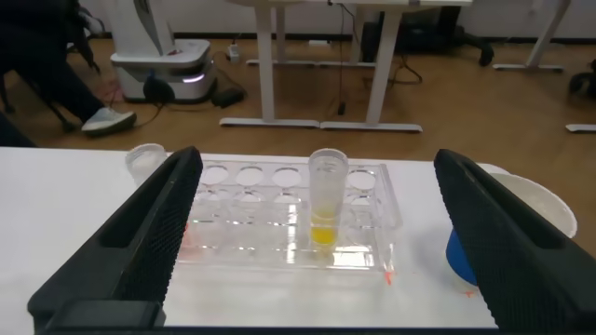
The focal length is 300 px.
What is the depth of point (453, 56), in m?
2.67
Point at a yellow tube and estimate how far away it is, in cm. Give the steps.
Pixel: (316, 159)
Endpoints: (310, 198), (343, 197)
Span in the image = sqrt((343 - 310)**2 + (198 - 197)**2) = 33 px
Actual span ~ 2.6 cm
Depth = focal length * actual span / span in the image = 300 * 2.6 / 33 = 23.6 cm
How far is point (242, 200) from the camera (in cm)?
28.7
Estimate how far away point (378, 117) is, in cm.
170.4
